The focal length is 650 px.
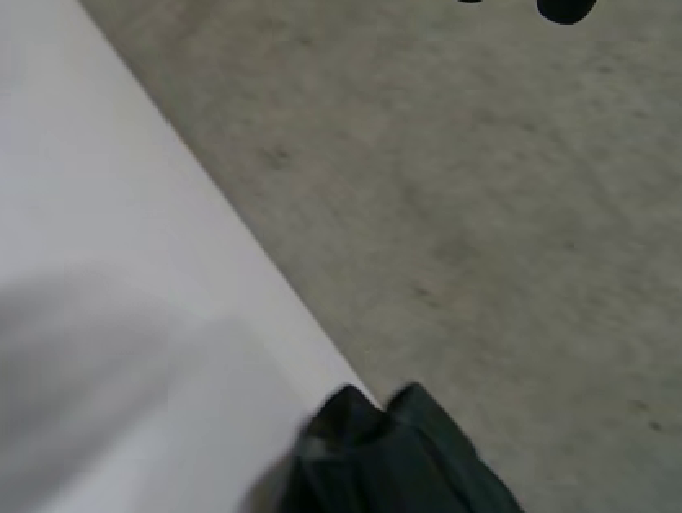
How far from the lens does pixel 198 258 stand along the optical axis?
1.670 ft

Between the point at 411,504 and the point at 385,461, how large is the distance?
20mm

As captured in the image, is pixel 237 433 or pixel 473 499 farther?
pixel 237 433

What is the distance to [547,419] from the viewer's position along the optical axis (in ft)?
2.218

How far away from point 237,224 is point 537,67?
329 mm

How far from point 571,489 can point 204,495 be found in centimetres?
47.9

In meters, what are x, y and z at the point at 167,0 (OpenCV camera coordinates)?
(-0.185, -0.273, 0.657)

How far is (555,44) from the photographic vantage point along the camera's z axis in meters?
0.618

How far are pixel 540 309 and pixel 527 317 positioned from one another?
0.048 feet

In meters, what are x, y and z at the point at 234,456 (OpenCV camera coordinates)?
(-0.062, 0.114, 0.371)

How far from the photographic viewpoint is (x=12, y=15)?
48.3cm

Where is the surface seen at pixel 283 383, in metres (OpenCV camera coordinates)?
(-0.046, 0.097, 0.501)

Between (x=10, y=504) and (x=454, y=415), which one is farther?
(x=454, y=415)

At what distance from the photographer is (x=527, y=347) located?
667mm

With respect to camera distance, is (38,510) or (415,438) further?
(415,438)

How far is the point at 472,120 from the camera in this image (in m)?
0.638

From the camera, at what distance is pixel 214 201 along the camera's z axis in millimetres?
640

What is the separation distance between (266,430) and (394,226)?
0.971ft

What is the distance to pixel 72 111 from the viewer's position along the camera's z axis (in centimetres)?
47.0

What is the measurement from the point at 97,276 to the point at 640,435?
550 millimetres

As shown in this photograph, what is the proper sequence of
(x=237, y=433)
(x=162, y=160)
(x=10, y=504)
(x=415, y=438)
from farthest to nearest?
(x=162, y=160), (x=237, y=433), (x=415, y=438), (x=10, y=504)

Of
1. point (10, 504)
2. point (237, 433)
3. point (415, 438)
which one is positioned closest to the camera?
point (10, 504)

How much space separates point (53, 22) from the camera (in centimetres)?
55.6
